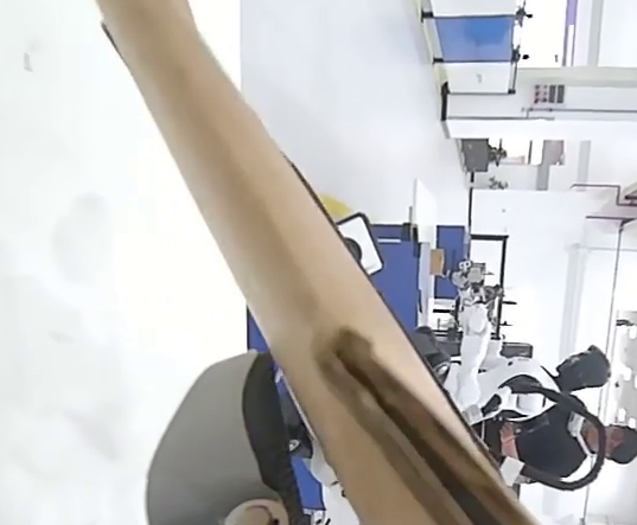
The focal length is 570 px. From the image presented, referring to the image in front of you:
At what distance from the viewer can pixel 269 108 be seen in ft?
8.862

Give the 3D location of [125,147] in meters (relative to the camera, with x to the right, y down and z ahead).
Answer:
(-0.140, -0.081, 0.471)

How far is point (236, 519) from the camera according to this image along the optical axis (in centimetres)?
8.6

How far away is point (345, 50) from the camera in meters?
3.766

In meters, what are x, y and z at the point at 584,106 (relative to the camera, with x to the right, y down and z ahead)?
(2.737, -1.630, 6.084)

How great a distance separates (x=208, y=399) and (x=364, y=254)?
21.8 cm

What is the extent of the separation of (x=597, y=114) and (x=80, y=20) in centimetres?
647.7

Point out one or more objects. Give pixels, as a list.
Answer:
- carton (280,254)

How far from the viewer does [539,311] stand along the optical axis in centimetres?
677.3

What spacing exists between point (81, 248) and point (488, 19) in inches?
245.59

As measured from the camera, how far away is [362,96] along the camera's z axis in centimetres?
411.2

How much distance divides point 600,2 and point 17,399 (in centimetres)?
816.6

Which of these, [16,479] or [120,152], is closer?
[16,479]

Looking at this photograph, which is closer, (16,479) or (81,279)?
(16,479)

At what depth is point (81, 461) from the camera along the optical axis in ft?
1.286

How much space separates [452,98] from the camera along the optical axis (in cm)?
714.5

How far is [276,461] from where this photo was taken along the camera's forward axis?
100mm

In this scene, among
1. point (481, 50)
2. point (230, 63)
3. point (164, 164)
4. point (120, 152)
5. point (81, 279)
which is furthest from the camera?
point (481, 50)
